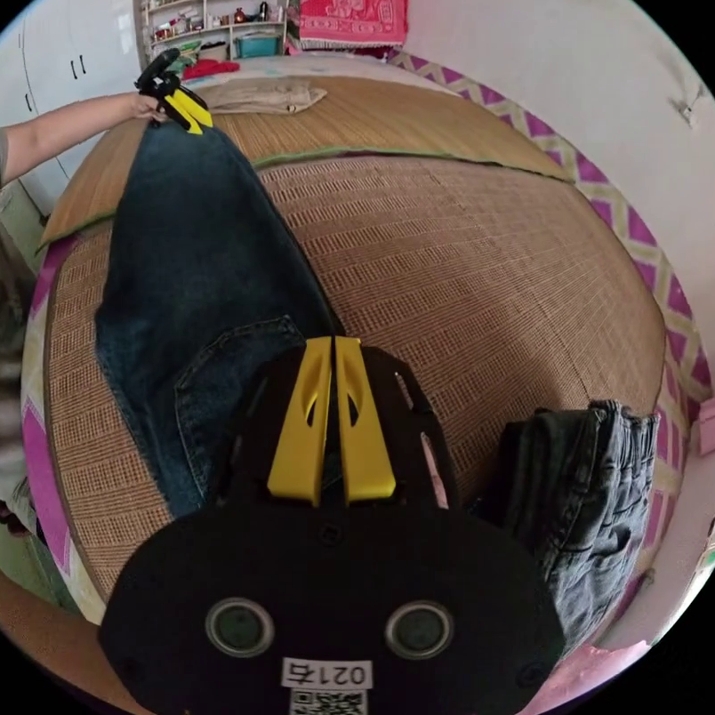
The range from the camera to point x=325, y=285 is 42.5 centimeters.
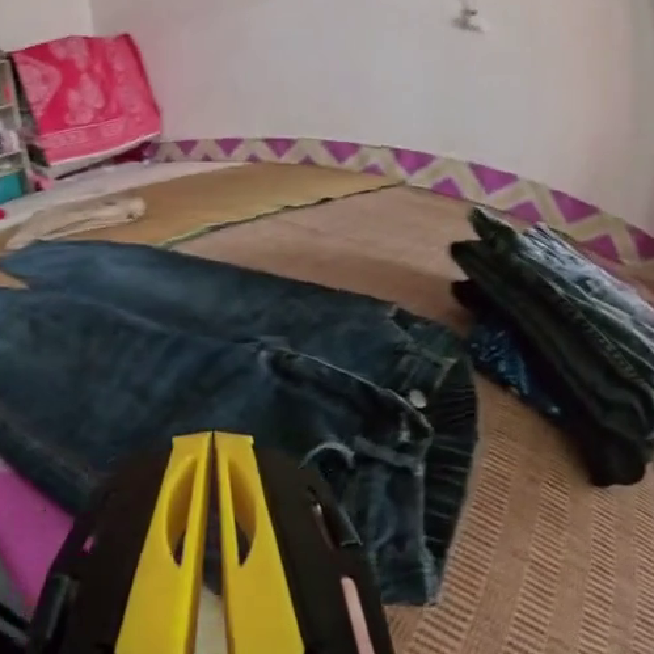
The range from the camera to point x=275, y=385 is 49.3 centimeters.
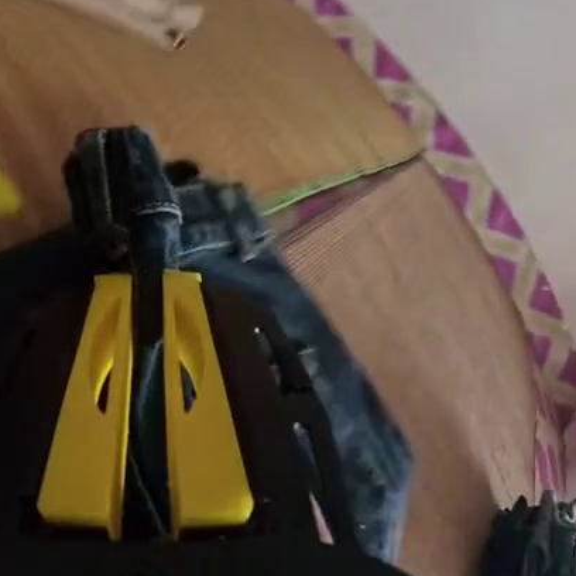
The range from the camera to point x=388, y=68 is 235.0 centimeters.
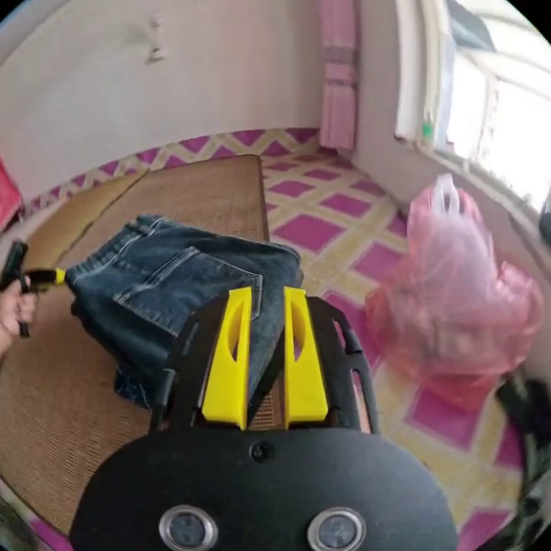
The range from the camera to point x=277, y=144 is 192.4 centimeters.
